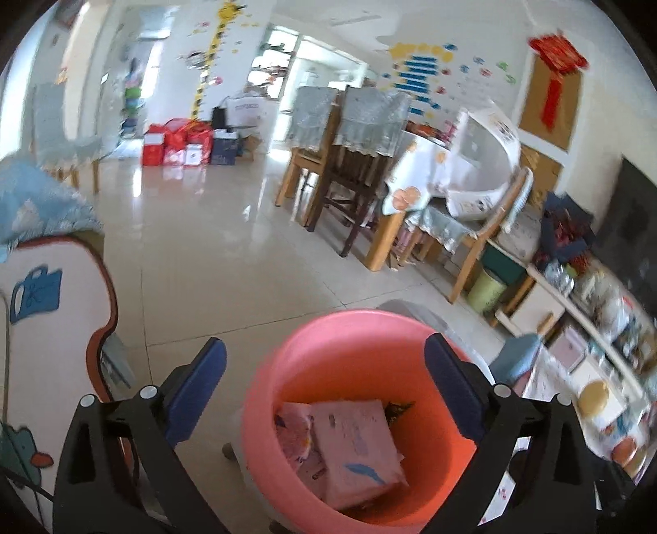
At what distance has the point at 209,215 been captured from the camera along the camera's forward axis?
4.730ft

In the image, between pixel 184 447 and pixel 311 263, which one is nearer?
pixel 184 447

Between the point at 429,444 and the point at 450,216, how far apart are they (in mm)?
1281

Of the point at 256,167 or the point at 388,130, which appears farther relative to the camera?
the point at 256,167

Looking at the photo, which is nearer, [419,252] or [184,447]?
[184,447]

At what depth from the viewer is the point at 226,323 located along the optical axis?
815 millimetres

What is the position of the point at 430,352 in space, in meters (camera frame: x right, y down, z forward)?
(0.047, 0.037, 0.101)

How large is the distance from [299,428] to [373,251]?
1196mm

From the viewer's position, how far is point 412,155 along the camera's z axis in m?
1.05

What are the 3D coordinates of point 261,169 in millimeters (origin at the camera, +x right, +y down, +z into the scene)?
(-711, -1112, 2631)

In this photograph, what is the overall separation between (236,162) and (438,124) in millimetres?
2259

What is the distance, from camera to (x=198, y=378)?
0.08 metres

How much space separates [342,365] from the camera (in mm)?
266

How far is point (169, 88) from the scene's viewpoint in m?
1.85

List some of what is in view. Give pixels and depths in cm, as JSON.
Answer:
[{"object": "wipes packet", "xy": [357, 452], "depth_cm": 23.5}, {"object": "pink bucket", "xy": [311, 345], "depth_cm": 22.5}]

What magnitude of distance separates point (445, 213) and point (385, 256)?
423 millimetres

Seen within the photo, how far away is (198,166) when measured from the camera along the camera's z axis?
89.20 inches

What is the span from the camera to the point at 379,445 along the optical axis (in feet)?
0.81
